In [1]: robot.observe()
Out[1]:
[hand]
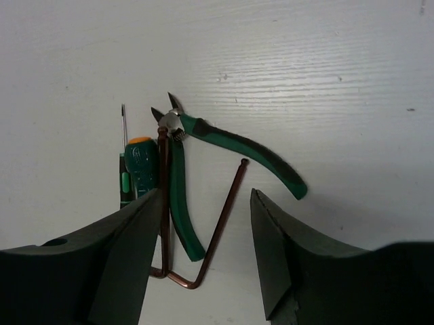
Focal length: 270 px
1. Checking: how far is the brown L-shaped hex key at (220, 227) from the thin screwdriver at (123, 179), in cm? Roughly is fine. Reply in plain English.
Best guess: 11 centimetres.
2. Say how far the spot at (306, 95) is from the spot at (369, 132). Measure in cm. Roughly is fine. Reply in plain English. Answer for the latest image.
Roughly 5 centimetres in a straight line.
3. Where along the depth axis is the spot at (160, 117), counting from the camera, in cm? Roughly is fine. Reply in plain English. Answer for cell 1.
25 centimetres or so.
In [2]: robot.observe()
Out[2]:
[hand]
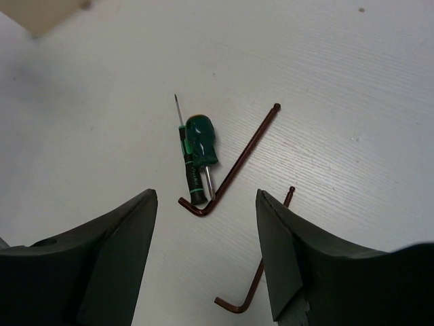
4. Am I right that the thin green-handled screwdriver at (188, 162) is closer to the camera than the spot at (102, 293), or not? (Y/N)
N
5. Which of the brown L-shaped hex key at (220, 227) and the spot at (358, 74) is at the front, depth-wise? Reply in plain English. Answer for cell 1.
The spot at (358, 74) is nearer.
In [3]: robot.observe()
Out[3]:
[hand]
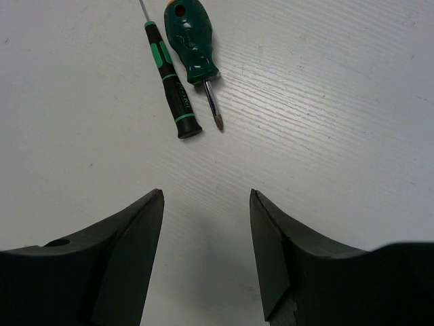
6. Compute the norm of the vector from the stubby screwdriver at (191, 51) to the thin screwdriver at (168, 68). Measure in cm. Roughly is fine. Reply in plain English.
I'd say 3 centimetres.
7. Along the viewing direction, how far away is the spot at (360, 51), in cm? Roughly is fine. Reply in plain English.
19 centimetres.
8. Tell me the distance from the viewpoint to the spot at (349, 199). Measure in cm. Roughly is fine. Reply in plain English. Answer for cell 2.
The depth is 27 centimetres.
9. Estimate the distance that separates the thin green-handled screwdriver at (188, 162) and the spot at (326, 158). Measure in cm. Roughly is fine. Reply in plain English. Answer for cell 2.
Straight line: 15 centimetres.
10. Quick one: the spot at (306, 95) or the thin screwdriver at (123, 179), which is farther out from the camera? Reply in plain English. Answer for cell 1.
Probably the thin screwdriver at (123, 179).
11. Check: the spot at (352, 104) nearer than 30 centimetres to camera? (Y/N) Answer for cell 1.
Y
